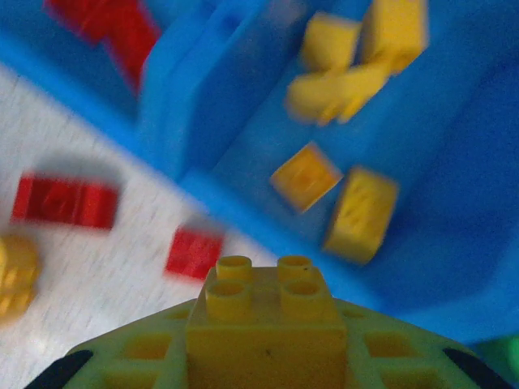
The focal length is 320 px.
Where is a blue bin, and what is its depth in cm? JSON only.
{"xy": [209, 123], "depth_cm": 15.6}
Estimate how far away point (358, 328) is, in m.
0.071
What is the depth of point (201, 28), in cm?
11.8
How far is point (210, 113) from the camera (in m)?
0.149
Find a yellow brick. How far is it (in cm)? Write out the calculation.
Position in the image: (366, 203)
Opposite edges: (347, 258), (377, 174)
Size in the image = sqrt((377 - 347)**2 + (258 - 174)**2) = 89 px
Physical size ~ 5.9 cm
Depth = focal length * physical size / size in the image = 320 * 5.9 / 89 = 21.2 cm
